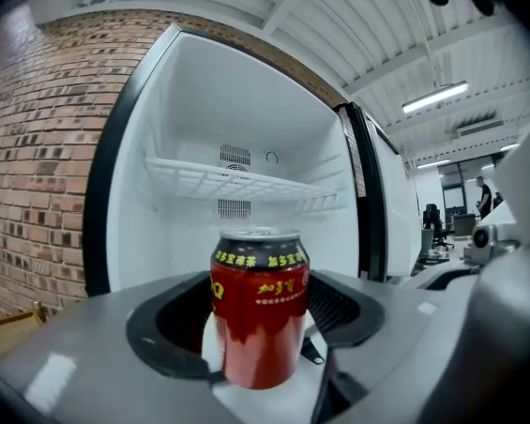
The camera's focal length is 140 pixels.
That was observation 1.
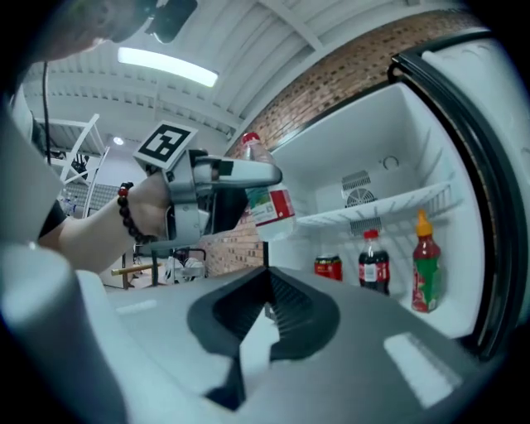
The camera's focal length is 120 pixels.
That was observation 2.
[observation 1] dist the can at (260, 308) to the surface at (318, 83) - 1728 millimeters.
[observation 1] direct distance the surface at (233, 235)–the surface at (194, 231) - 237 millimeters.
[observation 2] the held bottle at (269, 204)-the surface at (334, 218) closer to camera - The held bottle at (269, 204).
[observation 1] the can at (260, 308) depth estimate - 81 millimeters.
